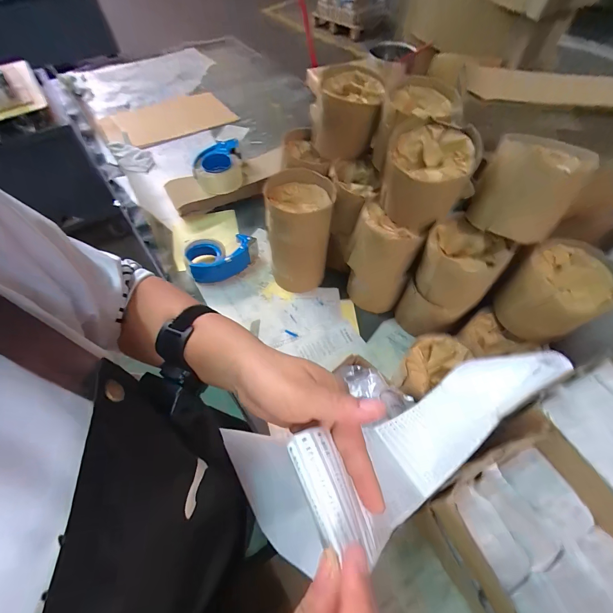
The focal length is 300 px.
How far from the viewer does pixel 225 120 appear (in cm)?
106.2

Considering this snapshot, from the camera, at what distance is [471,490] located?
356 mm

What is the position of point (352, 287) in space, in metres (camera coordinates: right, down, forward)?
(0.094, -0.040, 0.628)

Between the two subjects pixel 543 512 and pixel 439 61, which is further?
pixel 439 61

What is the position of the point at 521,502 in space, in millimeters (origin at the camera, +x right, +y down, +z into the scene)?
(244, 223, 346)

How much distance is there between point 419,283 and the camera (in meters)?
0.507

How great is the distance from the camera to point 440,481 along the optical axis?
0.332 m

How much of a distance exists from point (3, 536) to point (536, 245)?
0.582 m

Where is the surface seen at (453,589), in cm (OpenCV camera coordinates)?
(19.3, 37.1, 39.9)

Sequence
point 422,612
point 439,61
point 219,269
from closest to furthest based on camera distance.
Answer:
point 422,612
point 219,269
point 439,61

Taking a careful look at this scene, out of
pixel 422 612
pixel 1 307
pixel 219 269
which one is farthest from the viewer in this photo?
pixel 219 269

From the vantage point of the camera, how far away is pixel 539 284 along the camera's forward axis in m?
0.424

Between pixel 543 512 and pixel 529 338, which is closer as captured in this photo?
pixel 543 512

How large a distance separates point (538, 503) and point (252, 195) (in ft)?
2.585

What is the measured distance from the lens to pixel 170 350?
11.22 inches

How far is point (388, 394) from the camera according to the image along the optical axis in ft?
1.452

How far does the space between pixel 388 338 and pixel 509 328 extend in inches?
8.08

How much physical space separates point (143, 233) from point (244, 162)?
0.322 metres

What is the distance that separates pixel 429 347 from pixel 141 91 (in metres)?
1.397

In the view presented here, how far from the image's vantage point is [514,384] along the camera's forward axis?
1.259 ft

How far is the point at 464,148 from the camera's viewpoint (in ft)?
1.391

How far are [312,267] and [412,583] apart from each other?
0.531 meters

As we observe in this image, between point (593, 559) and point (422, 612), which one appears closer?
point (593, 559)
